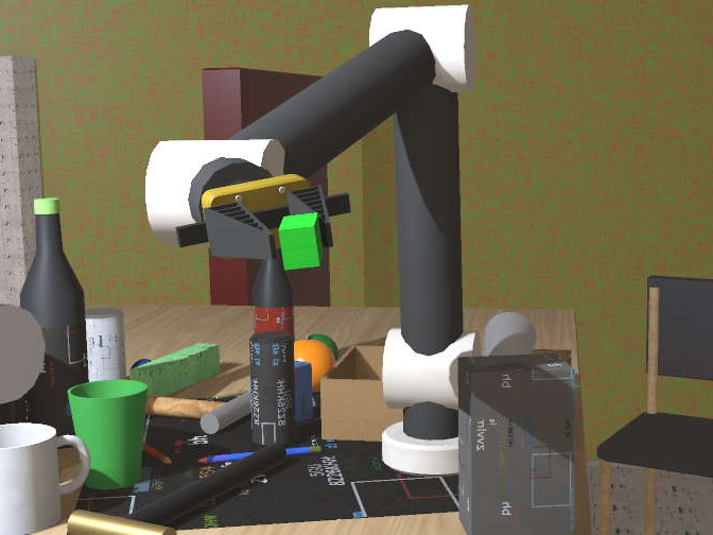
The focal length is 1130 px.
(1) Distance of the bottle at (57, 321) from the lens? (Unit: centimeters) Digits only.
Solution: 136
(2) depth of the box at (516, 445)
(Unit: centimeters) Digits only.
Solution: 104
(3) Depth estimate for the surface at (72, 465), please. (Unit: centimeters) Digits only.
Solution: 131
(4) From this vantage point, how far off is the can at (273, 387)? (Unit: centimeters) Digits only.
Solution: 134
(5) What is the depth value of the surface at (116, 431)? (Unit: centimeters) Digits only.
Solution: 121
